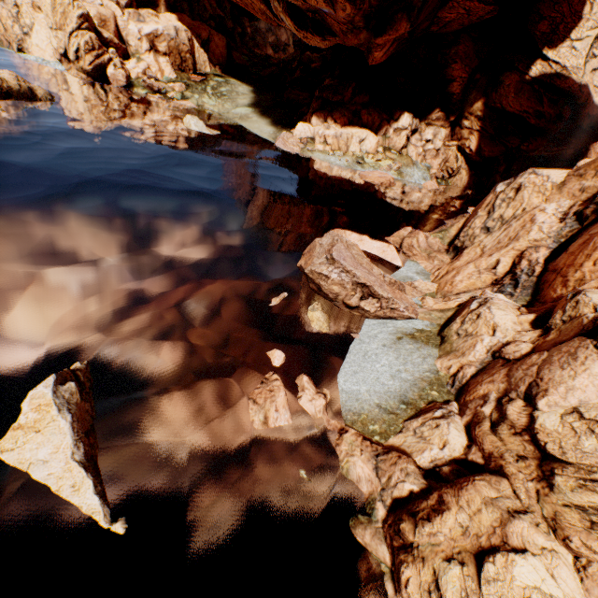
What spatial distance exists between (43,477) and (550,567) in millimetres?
9342

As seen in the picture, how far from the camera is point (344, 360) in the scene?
34.7 ft

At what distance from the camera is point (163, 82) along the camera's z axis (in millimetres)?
42594

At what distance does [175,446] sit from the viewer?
23.1 feet

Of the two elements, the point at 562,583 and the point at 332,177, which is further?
the point at 332,177

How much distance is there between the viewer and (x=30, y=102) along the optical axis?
24.8 m

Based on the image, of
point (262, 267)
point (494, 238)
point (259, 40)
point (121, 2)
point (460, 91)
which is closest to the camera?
point (262, 267)

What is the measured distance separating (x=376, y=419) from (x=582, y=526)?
14.7 feet

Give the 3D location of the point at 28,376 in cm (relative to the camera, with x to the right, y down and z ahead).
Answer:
(-671, 191, 741)

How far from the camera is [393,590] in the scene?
5.86 m

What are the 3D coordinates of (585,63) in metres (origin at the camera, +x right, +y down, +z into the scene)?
(34.15, -28.14, 35.66)

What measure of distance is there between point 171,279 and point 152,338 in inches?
123

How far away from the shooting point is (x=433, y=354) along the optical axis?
10773 millimetres

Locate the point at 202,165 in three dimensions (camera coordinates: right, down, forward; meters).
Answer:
(-7.45, -10.26, 23.05)

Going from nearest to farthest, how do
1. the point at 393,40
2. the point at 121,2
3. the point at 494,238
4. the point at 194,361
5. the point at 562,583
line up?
the point at 562,583
the point at 194,361
the point at 494,238
the point at 393,40
the point at 121,2

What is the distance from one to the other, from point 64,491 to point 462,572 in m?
7.40

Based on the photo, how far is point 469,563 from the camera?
5102 millimetres

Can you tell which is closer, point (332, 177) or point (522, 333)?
point (522, 333)

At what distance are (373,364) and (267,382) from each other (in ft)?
12.7

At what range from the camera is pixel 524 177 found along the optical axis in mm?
15320

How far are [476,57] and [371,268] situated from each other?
41055mm

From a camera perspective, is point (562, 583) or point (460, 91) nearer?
point (562, 583)

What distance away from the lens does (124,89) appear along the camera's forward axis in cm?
3900
